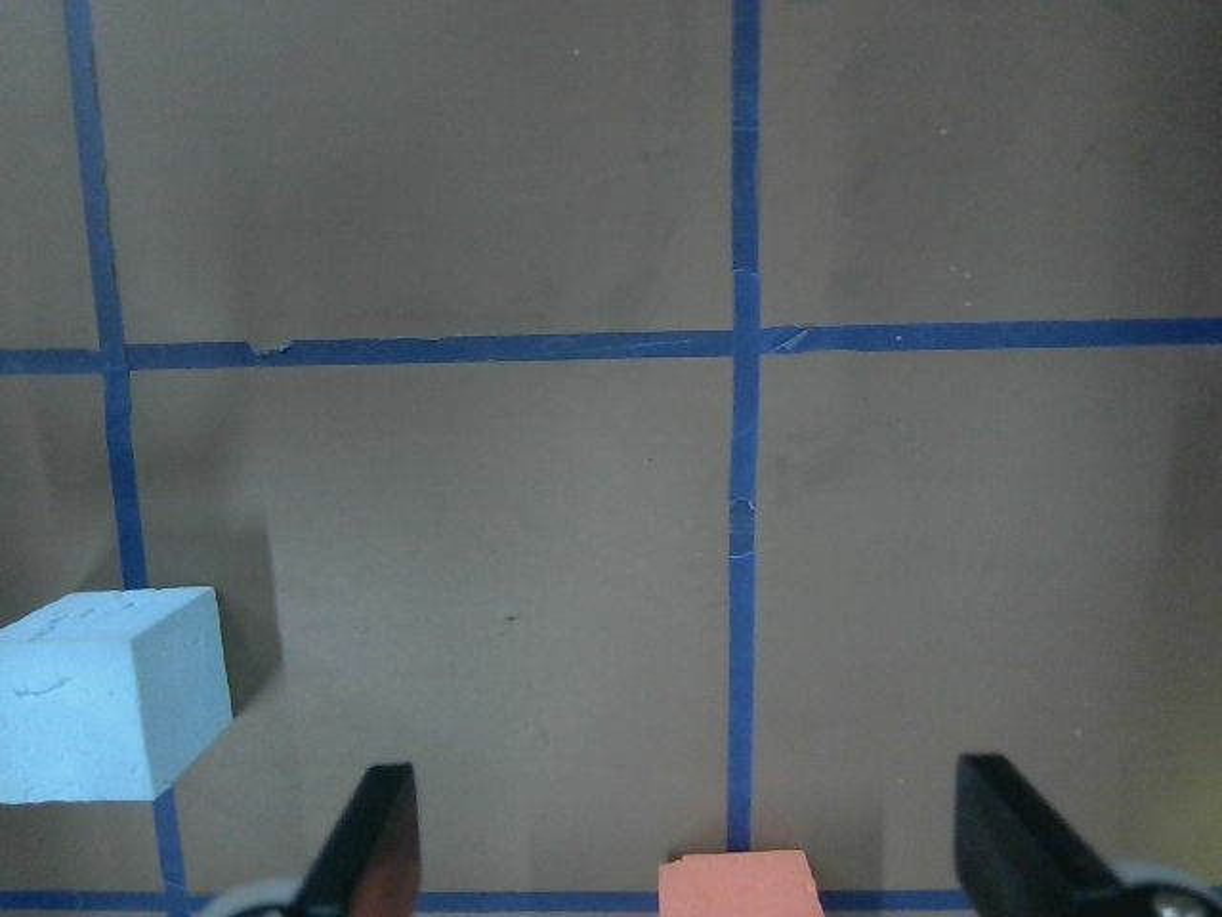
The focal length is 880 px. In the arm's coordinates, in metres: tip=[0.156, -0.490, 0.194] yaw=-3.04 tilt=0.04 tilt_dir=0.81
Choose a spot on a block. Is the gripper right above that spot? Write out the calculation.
Block: pixel (111, 677)
Where the gripper would land: (661, 549)
Offset right in the picture ~ -0.184 m
Offset up in the picture ~ -0.028 m
Picture right, in the arm's axes = (cos(yaw), sin(yaw)) = (cos(-3.04), sin(-3.04)) = (-0.995, -0.101)
Picture up, in the arm's axes = (-sin(yaw), cos(yaw)) = (0.101, -0.995)
Move = offset right * picture right + offset up * picture up = -0.184 * (-0.995, -0.101) + (-0.028) * (0.101, -0.995) = (0.180, 0.046) m
New position = tip + move = (0.156, -0.490) + (0.180, 0.046) = (0.336, -0.444) m
Length of the move = sqrt(0.180**2 + 0.046**2) = 0.186 m
Lined up (within 0.02 m)? 0.186 >= 0.02, so no
